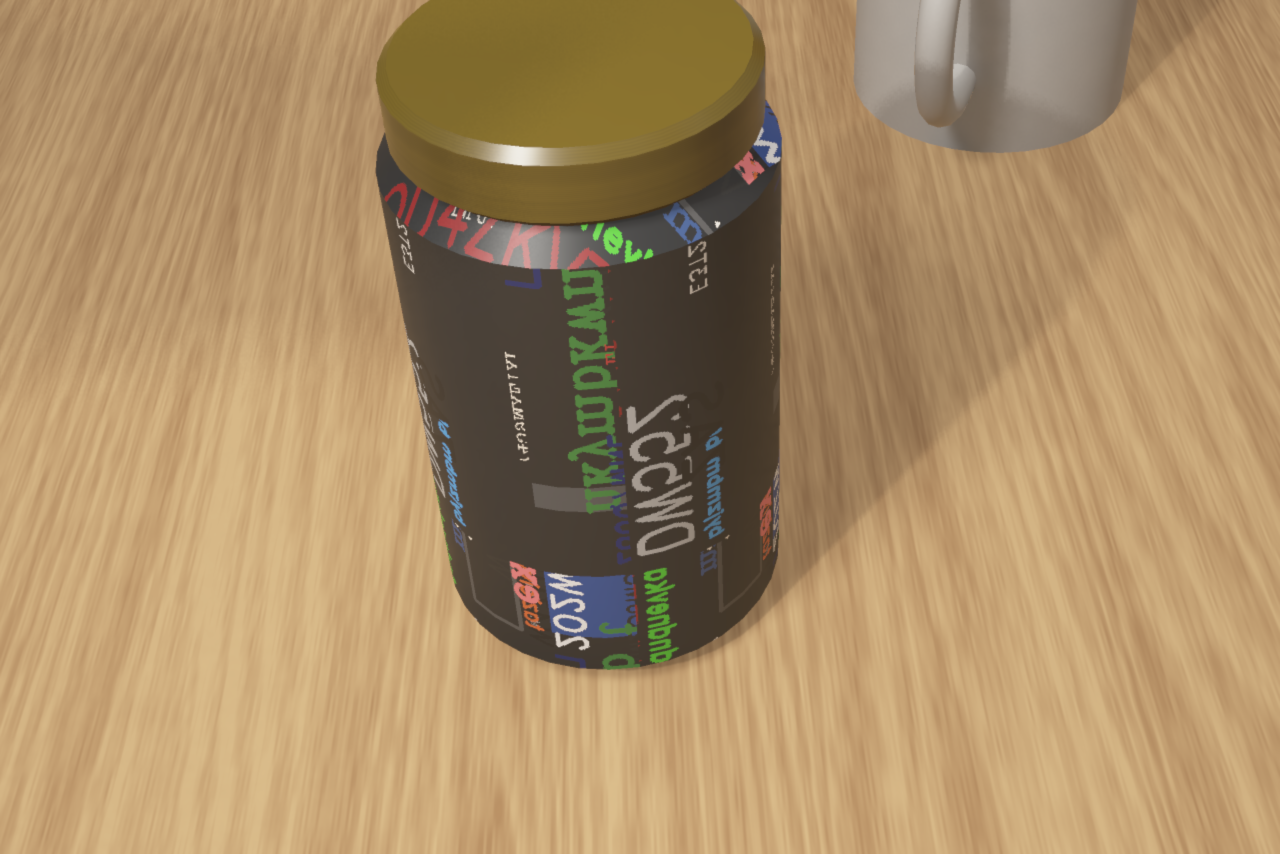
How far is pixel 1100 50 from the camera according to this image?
0.465 metres

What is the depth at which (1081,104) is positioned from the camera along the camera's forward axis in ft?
1.557

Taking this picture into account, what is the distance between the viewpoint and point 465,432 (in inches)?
12.11

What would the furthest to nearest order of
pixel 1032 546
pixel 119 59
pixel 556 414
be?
pixel 119 59 → pixel 1032 546 → pixel 556 414

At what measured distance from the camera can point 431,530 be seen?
381 millimetres

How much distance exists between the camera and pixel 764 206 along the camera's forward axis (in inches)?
11.31

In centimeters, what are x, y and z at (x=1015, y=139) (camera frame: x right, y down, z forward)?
(10.7, -8.2, 47.6)

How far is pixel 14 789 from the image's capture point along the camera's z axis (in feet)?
1.096

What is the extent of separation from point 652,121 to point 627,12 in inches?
1.38

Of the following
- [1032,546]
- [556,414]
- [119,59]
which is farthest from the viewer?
[119,59]

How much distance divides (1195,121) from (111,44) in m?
0.343

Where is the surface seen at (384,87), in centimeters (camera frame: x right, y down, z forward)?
(-4.2, -5.6, 27.9)

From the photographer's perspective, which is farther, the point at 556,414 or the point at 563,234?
the point at 556,414

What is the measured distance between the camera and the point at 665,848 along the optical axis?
316mm

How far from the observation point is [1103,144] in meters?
0.479

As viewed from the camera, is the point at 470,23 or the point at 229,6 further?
the point at 229,6

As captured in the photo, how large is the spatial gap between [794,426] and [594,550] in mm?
97

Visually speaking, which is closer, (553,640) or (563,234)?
(563,234)

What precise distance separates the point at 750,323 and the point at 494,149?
0.061 meters

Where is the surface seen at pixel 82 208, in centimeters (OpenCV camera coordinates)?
(-16.0, -6.3, 48.2)

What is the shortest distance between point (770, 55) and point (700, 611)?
24.4 centimetres

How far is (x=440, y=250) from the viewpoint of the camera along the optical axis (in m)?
0.278

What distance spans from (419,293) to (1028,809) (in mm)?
150
